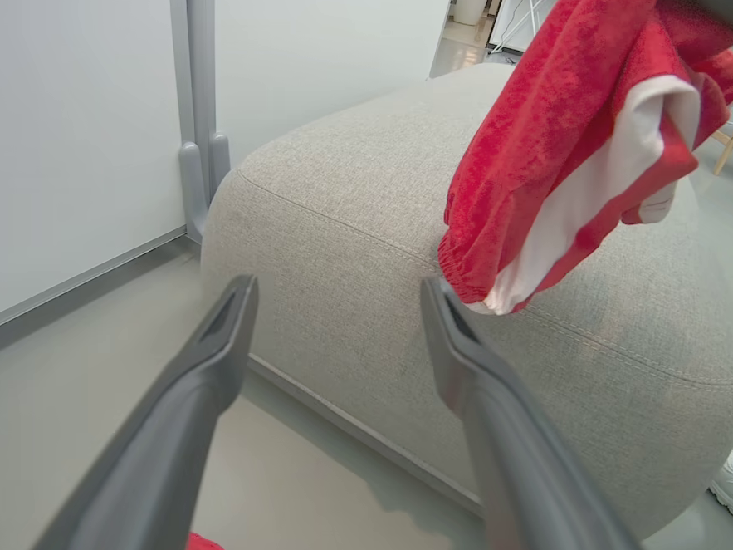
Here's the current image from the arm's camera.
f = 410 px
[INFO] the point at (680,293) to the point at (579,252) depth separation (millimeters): 121
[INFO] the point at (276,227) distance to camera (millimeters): 408
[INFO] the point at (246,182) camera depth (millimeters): 433
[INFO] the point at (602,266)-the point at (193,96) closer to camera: point at (602,266)
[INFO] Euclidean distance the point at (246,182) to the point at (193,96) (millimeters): 329
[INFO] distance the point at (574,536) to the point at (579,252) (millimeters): 212
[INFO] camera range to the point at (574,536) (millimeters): 58
